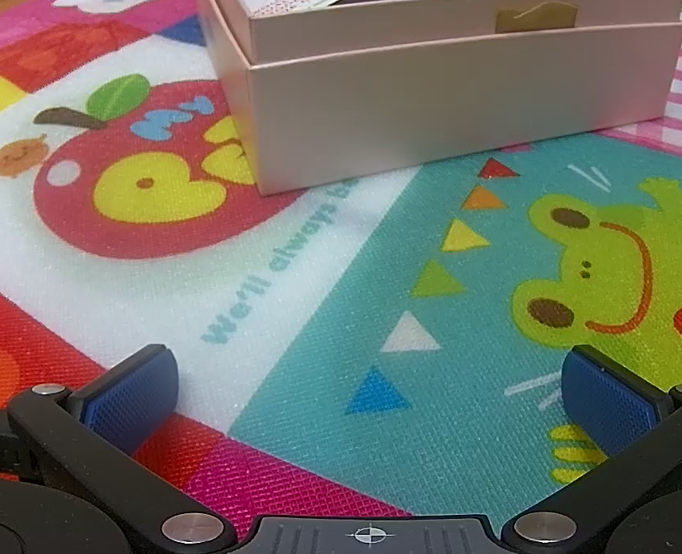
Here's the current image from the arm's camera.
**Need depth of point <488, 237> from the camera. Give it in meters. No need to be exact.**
0.19 m.

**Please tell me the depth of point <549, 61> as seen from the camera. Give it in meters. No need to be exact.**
0.21 m.

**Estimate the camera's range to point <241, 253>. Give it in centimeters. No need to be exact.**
19 cm.

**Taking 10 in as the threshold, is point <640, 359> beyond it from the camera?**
No.

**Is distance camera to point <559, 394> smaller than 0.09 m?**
No.

